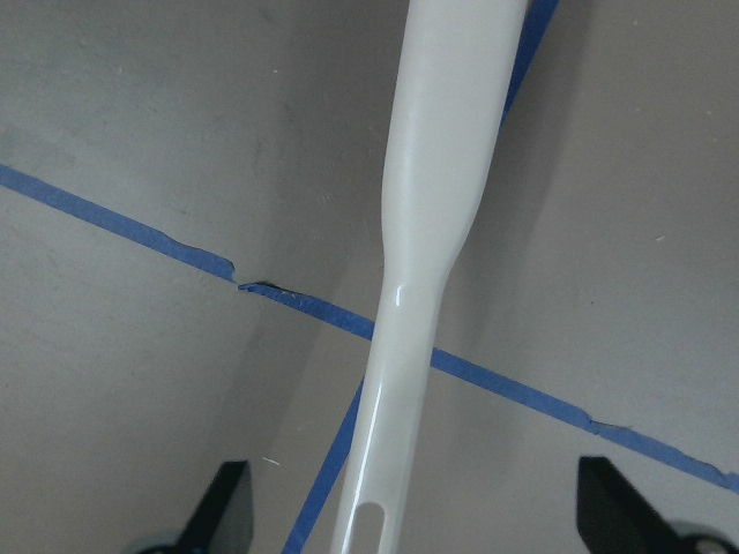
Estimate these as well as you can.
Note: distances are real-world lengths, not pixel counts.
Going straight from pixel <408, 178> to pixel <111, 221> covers 154mm.
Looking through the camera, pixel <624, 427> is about 267mm away.
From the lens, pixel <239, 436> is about 282mm away.
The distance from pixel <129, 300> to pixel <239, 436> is 90mm.
